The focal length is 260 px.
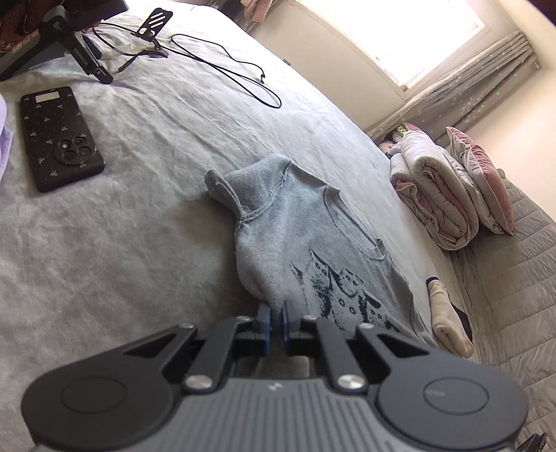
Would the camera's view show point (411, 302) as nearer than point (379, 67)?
Yes

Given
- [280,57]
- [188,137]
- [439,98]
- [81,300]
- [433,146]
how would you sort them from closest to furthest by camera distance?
[81,300] < [188,137] < [433,146] < [439,98] < [280,57]

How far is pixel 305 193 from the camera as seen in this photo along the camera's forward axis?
43.2 cm

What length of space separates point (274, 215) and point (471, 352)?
657 mm

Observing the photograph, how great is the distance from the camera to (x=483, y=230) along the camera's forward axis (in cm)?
105.7

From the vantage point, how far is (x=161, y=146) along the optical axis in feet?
0.91

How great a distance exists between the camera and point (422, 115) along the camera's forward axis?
191.7 centimetres

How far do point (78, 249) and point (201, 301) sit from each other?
0.372 feet

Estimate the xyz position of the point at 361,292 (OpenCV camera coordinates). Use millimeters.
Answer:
(136, 74, 384)

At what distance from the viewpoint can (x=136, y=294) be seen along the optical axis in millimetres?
178

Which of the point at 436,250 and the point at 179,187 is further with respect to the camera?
the point at 436,250

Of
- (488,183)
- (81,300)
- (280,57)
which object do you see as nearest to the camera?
(81,300)

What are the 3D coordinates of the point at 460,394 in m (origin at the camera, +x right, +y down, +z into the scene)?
(0.048, 0.038, 0.045)

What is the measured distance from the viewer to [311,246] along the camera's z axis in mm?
360

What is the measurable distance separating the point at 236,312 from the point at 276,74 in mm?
1003

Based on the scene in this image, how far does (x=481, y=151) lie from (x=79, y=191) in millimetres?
1521

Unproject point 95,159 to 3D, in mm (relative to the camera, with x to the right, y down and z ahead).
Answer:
(-175, -83, 200)

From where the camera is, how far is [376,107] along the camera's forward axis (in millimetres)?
2096

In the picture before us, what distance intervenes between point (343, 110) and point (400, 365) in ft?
8.54

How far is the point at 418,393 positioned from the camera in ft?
0.16

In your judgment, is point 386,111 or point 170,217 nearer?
point 170,217

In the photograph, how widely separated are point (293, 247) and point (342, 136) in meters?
0.76

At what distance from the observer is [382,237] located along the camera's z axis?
1.929ft
